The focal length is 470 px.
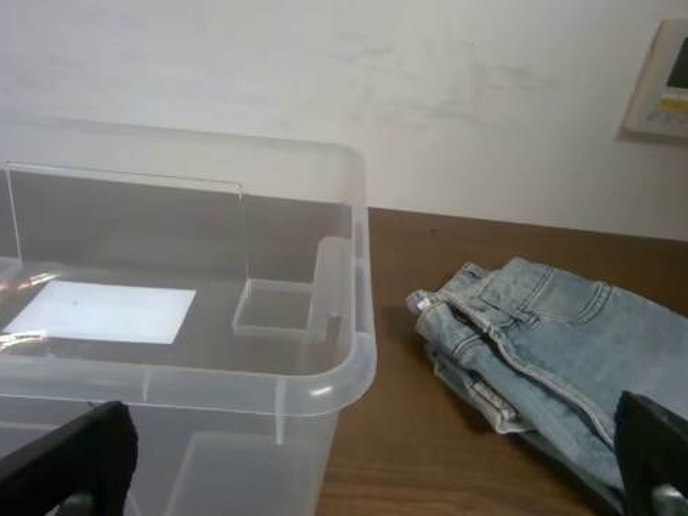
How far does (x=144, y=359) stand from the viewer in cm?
33.9

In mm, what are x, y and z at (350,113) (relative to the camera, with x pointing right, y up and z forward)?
(8, 180, 580)

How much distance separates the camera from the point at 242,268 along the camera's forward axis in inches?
16.82

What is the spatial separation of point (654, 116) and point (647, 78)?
0.162 ft

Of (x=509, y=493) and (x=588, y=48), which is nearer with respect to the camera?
(x=509, y=493)

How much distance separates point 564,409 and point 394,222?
0.345m

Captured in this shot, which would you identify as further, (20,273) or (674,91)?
(674,91)

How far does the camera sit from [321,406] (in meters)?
0.153

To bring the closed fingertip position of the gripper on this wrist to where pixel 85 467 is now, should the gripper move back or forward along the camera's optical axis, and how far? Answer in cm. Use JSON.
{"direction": "back", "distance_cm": 1.9}

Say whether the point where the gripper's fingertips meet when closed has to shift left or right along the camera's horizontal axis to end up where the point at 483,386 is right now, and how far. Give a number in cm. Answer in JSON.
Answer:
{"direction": "right", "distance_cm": 9.2}

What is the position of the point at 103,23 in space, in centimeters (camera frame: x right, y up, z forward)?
(-27.5, 26.9, 53.5)

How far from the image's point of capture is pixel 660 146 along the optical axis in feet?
1.866

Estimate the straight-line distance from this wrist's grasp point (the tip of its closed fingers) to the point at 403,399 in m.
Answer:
0.248

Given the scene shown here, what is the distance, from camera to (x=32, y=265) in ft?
1.390

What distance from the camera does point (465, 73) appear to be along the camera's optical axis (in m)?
0.548

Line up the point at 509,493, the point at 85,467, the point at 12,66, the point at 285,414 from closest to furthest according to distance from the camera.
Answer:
1. the point at 85,467
2. the point at 285,414
3. the point at 509,493
4. the point at 12,66

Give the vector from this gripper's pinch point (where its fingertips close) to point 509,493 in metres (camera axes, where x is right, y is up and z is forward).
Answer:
(0.096, -0.106, 0.178)

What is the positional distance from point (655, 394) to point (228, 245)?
34.9 centimetres

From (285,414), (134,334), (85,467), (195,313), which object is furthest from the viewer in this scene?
(195,313)

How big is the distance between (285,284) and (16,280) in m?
0.233

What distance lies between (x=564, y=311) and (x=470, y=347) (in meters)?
0.121

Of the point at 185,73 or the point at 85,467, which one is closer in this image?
the point at 85,467

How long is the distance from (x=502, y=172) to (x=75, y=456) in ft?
1.965

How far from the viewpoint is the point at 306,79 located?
1.843ft

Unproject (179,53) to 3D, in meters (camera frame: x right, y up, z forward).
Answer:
(-0.194, 0.241, 0.550)

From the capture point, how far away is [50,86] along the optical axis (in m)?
0.572

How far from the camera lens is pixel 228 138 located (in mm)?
368
